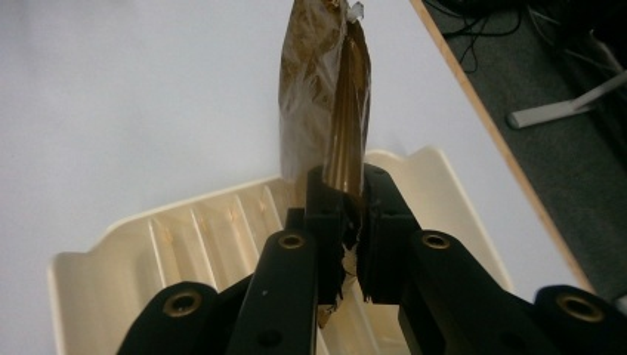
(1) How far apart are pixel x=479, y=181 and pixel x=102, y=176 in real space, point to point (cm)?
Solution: roughly 35.8 cm
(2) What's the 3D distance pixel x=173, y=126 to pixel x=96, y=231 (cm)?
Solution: 10.3 cm or so.
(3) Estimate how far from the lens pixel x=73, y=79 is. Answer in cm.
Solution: Looks like 27.3 cm.
